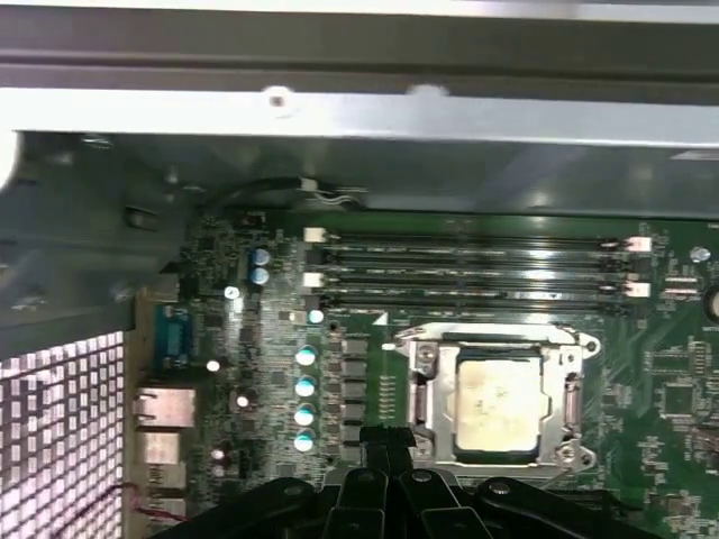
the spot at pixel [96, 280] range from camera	130 millimetres
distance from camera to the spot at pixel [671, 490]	221 millimetres
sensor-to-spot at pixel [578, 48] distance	68 millimetres
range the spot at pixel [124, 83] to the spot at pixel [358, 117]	37 millimetres
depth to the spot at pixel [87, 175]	108 millimetres
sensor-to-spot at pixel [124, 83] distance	69 millimetres
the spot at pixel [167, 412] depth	192 millimetres
